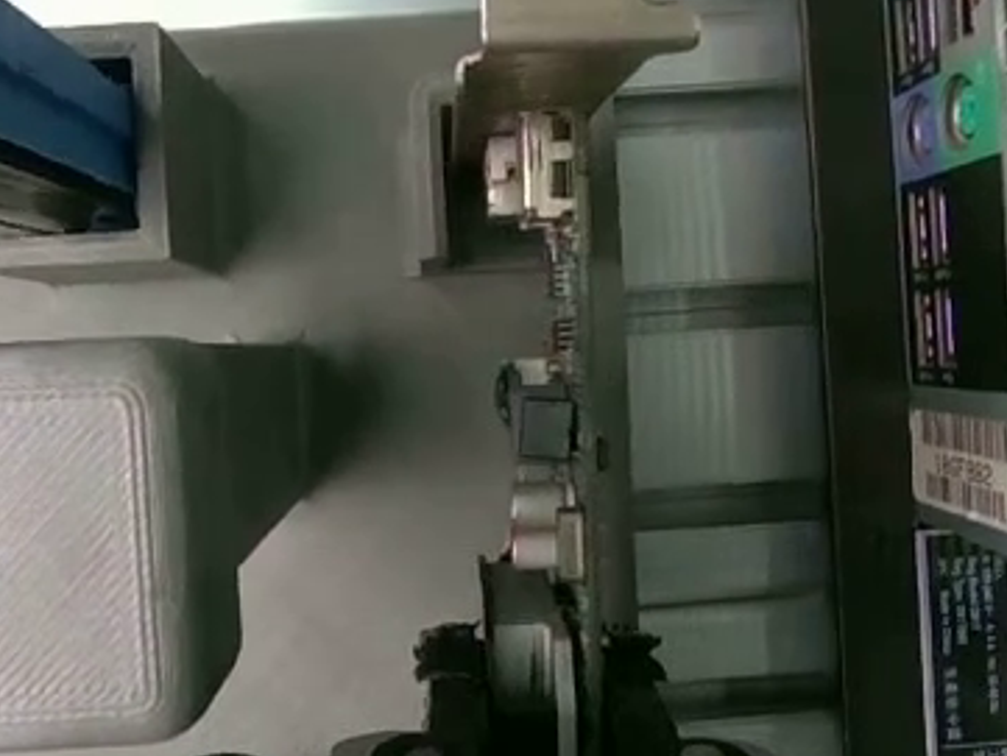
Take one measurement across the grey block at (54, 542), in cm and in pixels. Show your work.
Physical span ≈ 2.8 cm
Edges: (45, 344), (64, 746)
Span in pixels = √((64 − 45)² + (746 − 344)²) = 402 px
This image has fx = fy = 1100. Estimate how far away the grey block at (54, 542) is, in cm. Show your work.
Distance = focal length × physical span ÷ span in pixels = 1100 × 2.8 ÷ 402 = 7.7 cm
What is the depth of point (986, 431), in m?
0.175
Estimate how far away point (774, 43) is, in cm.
21.7
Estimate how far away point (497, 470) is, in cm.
21.4
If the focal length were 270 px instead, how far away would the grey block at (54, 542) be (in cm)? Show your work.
Distance = focal length × physical span ÷ span in pixels = 270 × 2.8 ÷ 402 = 1.9 cm
